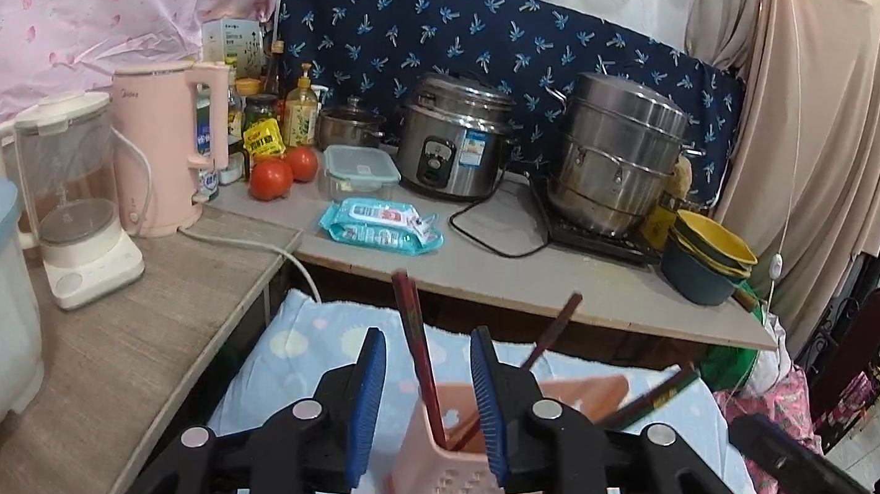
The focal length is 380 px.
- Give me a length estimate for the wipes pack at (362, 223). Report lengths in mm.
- Around 200mm.
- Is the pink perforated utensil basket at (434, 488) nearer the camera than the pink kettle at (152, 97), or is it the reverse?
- The pink perforated utensil basket.
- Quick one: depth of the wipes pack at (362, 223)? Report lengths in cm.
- Around 59.9cm.
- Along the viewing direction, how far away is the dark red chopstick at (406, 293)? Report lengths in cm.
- Around 19.8cm.
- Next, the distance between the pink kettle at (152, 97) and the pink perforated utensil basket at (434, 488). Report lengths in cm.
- Around 52.0cm.
